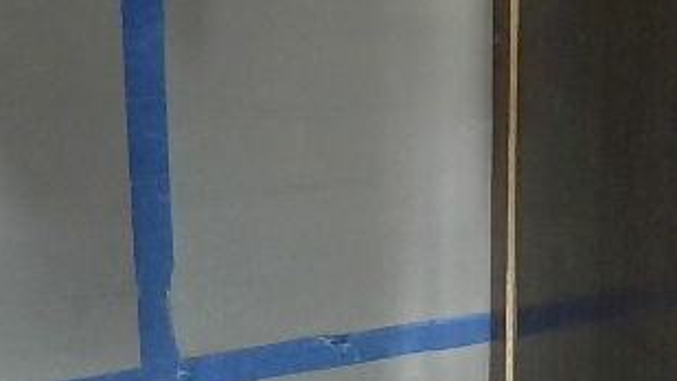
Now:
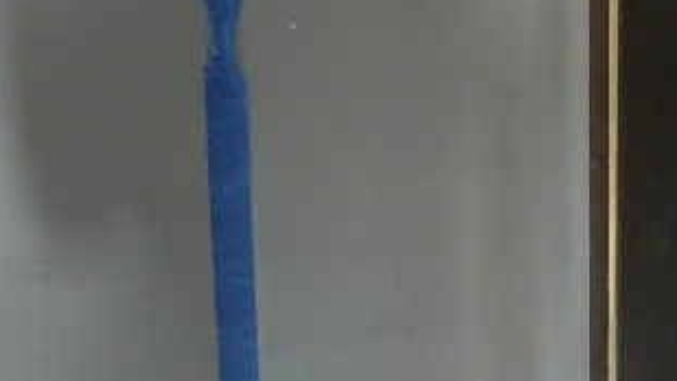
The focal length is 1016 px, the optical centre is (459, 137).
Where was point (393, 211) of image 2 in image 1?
[303, 75]
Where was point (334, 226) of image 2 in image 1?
[245, 87]
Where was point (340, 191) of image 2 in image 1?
[252, 53]
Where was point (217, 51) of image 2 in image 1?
out of view
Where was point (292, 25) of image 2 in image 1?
out of view
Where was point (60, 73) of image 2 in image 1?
out of view
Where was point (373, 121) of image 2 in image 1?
out of view
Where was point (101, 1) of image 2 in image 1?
out of view
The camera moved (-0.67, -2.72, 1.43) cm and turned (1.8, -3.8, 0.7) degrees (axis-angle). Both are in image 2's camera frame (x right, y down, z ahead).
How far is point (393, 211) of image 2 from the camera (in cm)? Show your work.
In image 1: (303, 75)
Lens distortion: small
With the camera's turn undone = (303, 75) rotated by (-1.8, 3.8, -0.7) degrees = (371, 109)
Shift in y = 109 − 211 = -102 px
Pixels from centre = 109 − 137 = -28 px
Depth = (focal length × move down − pixels from centre × move ahead) ÷ shift = (1016 × (-2.72) − (-28) × 1.43) ÷ (-102) = (-2763.52 − (-40.04)) ÷ (-102) = -2723.48 ÷ (-102) = 26.7 cm
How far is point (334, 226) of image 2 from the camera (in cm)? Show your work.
In image 1: (245, 87)
Lens distortion: small
With the camera's turn undone = (245, 87) rotated by (-1.8, 3.8, -0.7) degrees = (314, 122)
Shift in y = 122 − 226 = -104 px
Pixels from centre = 122 − 137 = -15 px
Depth = (focal length × move down − pixels from centre × move ahead) ÷ shift = (1016 × (-2.72) − (-15) × 1.43) ÷ (-104) = (-2763.52 − (-21.45)) ÷ (-104) = -2742.07 ÷ (-104) = 26.4 cm
